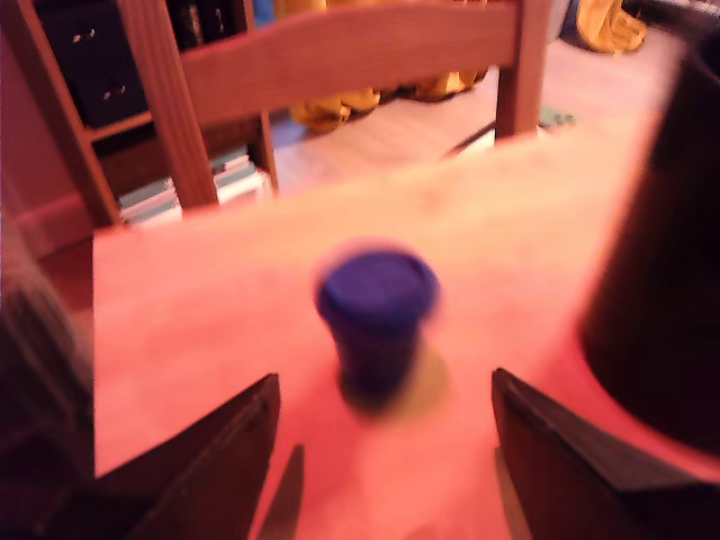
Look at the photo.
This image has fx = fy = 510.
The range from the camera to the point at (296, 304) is 20 centimetres.
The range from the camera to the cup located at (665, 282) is 13 centimetres.
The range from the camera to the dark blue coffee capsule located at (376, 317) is 13 centimetres.
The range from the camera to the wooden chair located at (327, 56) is 38 centimetres.
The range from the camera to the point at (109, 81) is 102 centimetres.
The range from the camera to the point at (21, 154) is 122 centimetres.
